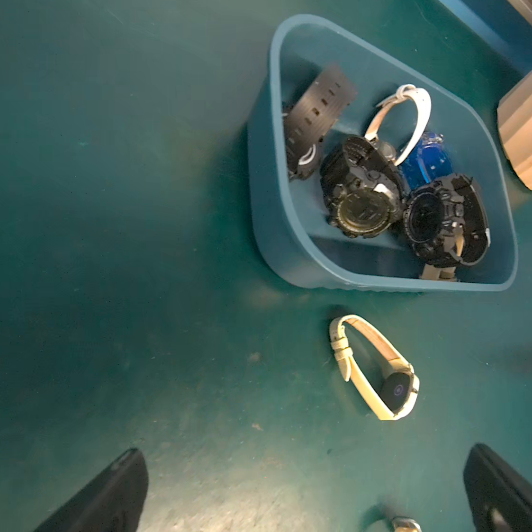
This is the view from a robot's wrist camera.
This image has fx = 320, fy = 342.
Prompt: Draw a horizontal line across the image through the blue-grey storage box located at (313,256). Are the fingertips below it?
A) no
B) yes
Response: B)

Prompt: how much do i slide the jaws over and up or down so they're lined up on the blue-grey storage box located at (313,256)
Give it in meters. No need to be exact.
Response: 0.00 meters to the right, then 0.02 meters up

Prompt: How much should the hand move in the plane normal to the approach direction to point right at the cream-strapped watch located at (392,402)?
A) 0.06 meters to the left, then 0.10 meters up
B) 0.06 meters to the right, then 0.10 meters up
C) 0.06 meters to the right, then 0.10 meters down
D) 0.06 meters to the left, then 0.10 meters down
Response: C)

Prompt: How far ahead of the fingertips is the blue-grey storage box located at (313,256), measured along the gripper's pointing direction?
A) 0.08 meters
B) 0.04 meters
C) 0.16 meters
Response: A)

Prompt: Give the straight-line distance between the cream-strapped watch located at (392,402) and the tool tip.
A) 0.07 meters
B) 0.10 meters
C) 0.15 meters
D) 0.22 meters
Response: C)

